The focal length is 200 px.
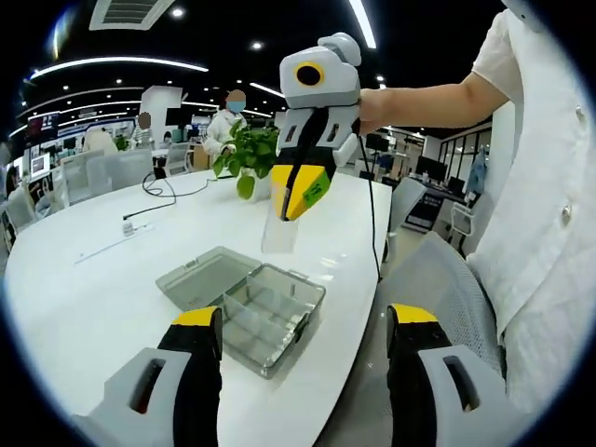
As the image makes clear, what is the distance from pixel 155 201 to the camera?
2.022 ft

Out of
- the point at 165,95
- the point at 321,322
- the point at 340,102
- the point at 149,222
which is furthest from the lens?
the point at 165,95

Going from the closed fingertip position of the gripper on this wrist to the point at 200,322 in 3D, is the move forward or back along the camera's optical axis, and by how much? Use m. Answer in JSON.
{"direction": "back", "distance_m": 0.035}

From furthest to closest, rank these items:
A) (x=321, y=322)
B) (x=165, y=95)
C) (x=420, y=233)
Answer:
(x=165, y=95)
(x=420, y=233)
(x=321, y=322)

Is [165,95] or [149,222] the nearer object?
[149,222]

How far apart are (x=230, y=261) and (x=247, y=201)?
428 mm

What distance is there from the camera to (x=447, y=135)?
4.309 meters

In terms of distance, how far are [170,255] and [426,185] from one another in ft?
9.818

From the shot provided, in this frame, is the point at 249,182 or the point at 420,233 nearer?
the point at 249,182

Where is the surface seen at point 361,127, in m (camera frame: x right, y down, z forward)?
(0.079, -0.127, 0.230)

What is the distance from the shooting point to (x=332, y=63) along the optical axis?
13.3cm

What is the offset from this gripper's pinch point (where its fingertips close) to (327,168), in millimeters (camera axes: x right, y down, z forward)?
(17, -104, 40)

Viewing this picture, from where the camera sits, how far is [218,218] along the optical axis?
567 mm

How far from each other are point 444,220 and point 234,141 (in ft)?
8.629

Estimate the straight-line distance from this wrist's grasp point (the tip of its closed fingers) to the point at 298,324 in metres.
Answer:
0.123

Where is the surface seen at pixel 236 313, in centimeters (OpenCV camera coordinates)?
(-9.2, 12.6, 24.2)

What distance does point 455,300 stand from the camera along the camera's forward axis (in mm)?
174

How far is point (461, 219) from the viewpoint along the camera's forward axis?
1730mm

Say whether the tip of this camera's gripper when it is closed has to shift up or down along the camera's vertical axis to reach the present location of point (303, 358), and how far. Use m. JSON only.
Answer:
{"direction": "down", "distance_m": 0.121}

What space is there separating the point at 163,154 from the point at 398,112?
319.5cm

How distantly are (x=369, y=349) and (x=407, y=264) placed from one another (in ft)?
0.574

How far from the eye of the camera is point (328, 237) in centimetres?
56.3

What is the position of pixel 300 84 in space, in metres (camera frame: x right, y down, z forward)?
(-0.002, -0.136, 0.159)

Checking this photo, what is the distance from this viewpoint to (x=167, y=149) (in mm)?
2635

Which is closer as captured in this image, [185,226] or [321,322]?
[321,322]

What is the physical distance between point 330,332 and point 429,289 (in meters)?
0.163

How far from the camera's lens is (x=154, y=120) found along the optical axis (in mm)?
3498
